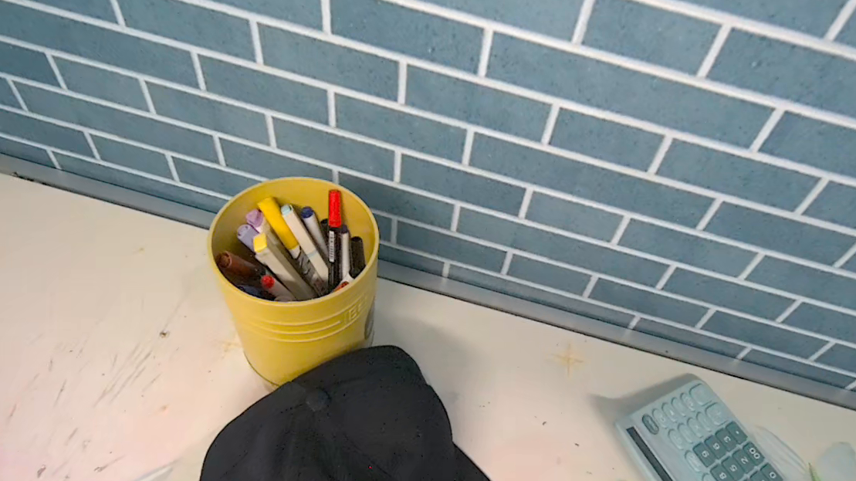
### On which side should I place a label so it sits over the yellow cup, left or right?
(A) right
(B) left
B

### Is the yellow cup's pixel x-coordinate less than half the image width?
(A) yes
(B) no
A

